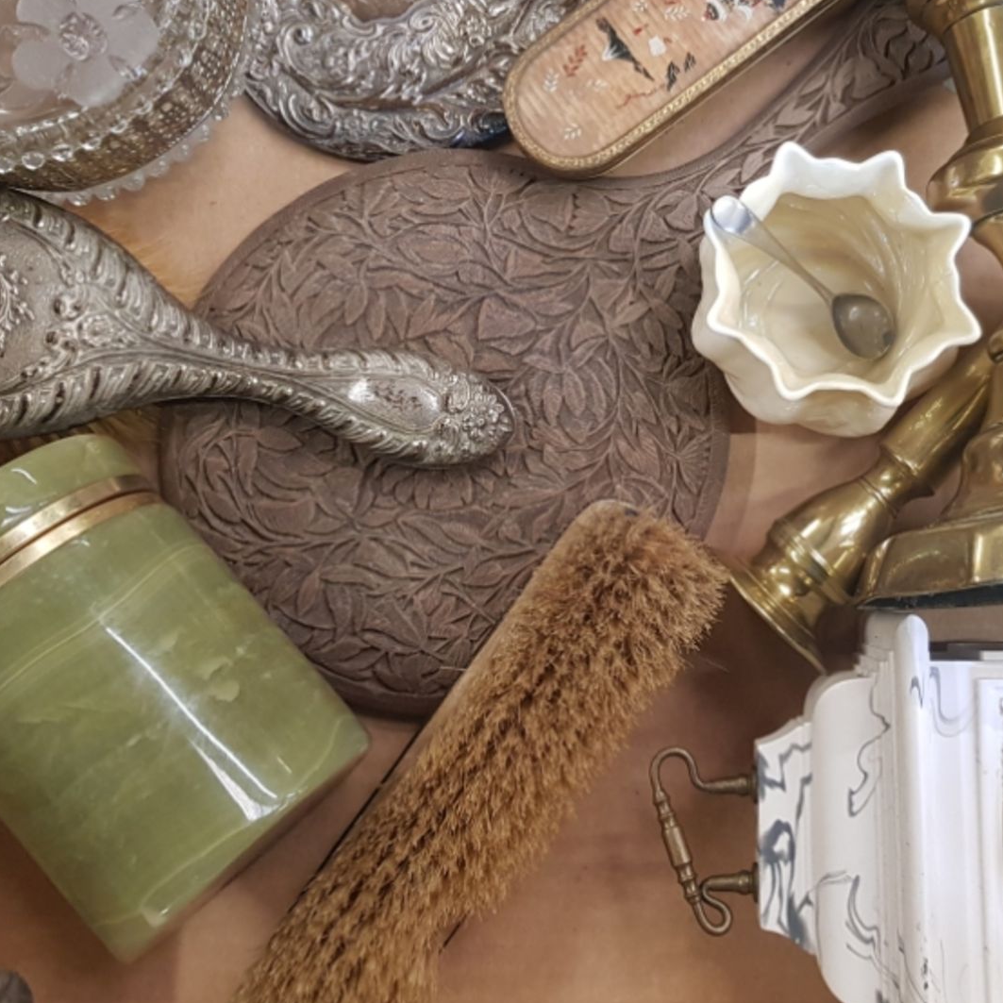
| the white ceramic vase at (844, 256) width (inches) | 3 |
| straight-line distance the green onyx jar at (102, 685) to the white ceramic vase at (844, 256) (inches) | 10 |
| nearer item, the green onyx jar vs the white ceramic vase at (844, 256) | green onyx jar |
